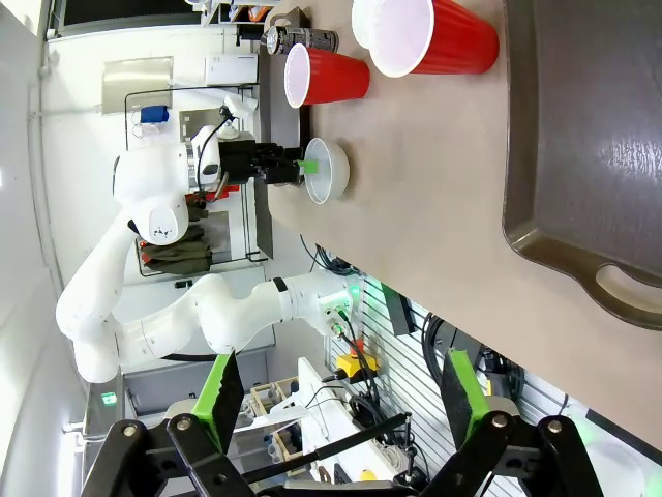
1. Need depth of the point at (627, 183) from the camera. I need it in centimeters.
I'd estimate 22.8 centimeters.
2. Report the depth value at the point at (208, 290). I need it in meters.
Maybe 0.897 meters.
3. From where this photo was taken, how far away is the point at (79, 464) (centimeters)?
It's 262.5 centimeters away.
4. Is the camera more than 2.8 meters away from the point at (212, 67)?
Yes.
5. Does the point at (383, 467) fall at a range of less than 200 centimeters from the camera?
Yes.
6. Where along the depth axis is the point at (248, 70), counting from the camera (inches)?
The camera is 151.8 inches from the point at (248, 70).
